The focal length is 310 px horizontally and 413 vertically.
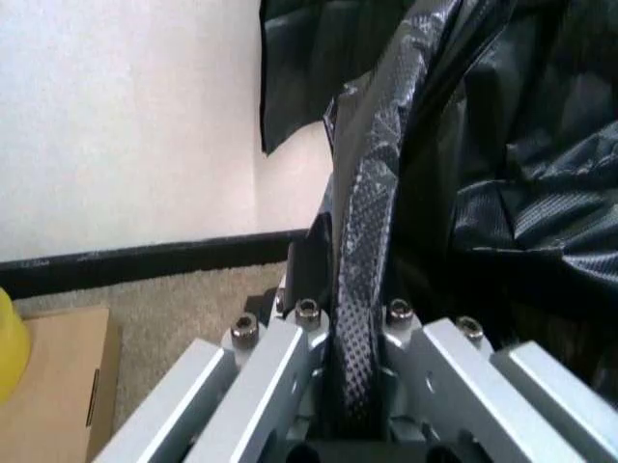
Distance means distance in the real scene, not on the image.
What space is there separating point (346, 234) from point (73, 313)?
0.43 meters

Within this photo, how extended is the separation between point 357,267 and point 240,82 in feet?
1.11

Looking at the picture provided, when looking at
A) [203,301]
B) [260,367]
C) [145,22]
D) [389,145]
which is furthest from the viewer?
[203,301]

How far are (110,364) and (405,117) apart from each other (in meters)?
0.43

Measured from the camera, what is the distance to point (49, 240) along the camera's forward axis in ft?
1.39

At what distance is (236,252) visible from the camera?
1.734 ft

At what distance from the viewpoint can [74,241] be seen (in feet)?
1.43

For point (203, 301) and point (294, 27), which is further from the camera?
point (203, 301)

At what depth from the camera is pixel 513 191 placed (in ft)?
0.48

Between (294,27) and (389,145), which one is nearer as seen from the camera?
(389,145)

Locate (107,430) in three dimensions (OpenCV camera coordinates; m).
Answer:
(-0.236, 0.174, 0.366)

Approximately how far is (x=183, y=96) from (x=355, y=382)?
14.13 inches

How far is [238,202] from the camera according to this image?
0.48 metres

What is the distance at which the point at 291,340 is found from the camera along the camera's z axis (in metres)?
0.08

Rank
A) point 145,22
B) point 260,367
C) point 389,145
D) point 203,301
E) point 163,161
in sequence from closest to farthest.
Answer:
point 260,367 → point 389,145 → point 145,22 → point 163,161 → point 203,301

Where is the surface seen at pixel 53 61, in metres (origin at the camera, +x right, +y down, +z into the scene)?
(-0.256, -0.131, 0.312)

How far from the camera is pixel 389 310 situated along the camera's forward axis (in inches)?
3.67

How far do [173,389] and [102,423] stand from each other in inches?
14.75

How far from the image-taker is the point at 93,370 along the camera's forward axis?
1.176 feet

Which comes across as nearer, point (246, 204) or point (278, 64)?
point (278, 64)

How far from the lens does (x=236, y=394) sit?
0.07m

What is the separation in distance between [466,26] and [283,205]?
403 millimetres

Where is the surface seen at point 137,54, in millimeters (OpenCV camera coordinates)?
(-181, -145, 331)
